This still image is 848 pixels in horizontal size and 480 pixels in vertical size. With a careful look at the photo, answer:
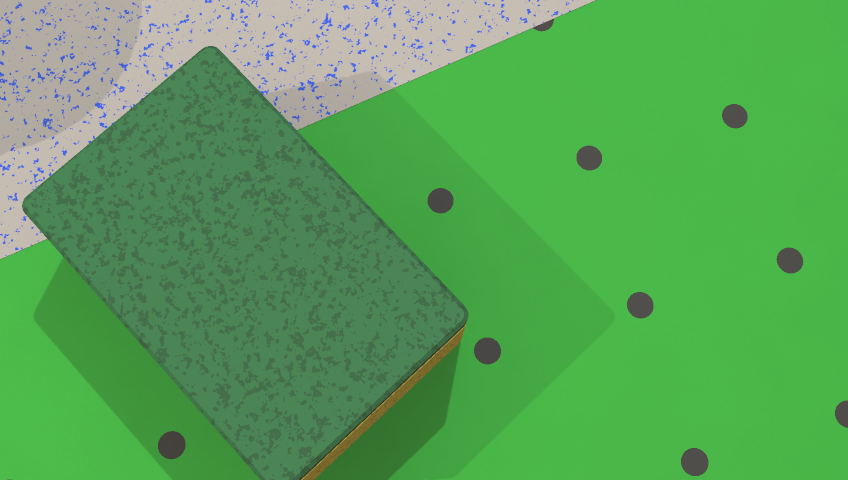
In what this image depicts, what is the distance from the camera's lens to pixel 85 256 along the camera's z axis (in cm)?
24.1

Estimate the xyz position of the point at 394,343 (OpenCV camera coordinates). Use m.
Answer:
(-0.007, 0.023, 0.237)

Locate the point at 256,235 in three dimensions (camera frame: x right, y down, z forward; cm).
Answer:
(-3.8, -0.1, 24.2)

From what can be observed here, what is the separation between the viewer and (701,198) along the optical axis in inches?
11.22

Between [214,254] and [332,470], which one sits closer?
[214,254]

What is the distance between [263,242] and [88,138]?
7.6cm

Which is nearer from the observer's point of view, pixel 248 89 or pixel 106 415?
pixel 248 89

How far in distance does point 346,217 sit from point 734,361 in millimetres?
110

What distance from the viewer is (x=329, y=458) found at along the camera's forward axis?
0.249 m

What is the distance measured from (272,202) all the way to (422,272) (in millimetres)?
38

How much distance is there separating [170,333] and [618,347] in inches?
4.49

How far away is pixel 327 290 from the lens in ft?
0.786

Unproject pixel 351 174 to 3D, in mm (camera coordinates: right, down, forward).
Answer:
(-20, -18, 286)

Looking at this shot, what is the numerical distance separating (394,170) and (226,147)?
5.5 centimetres

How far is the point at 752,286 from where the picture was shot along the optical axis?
28.0 cm

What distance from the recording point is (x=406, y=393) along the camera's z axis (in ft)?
0.895

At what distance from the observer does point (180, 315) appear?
238 mm

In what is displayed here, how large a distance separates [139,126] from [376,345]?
7.6 cm

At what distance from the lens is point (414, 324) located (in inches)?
9.37

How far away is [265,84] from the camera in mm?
291

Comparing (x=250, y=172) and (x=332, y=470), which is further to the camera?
(x=332, y=470)
